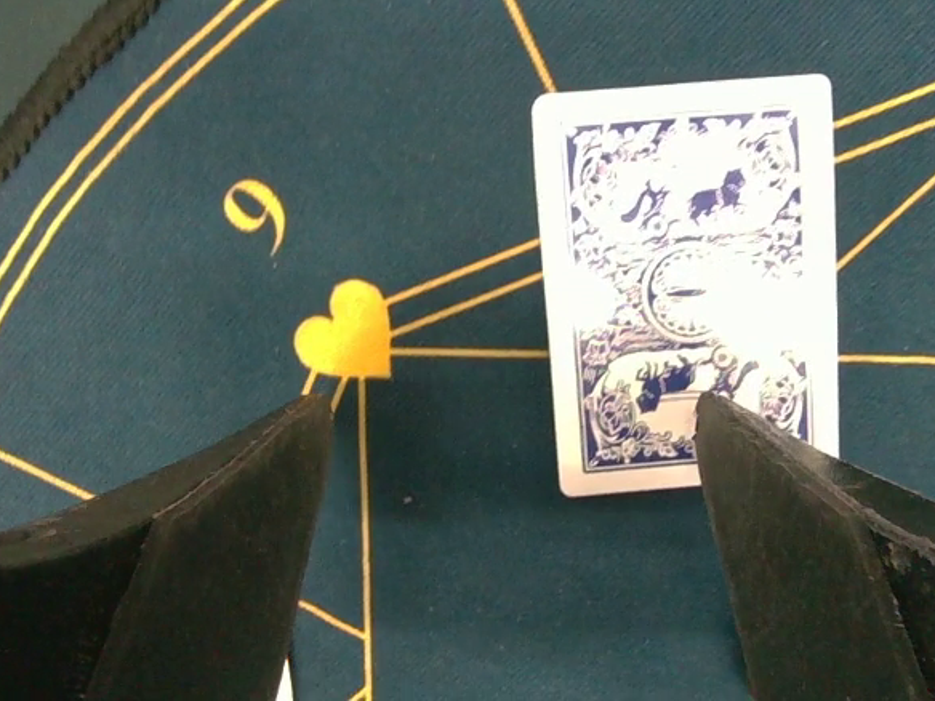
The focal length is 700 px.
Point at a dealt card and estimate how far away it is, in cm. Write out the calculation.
Pixel: (686, 168)
Edges: (544, 296), (835, 275)
Apparent size = sqrt((835 - 544)^2 + (296 - 275)^2) = 292 px
Physical size: about 6.4 cm
Distance = focal length * physical size / apparent size = 700 * 6.4 / 292 = 15.3 cm
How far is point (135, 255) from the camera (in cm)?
15.5
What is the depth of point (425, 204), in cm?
15.2
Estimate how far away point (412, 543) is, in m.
0.164
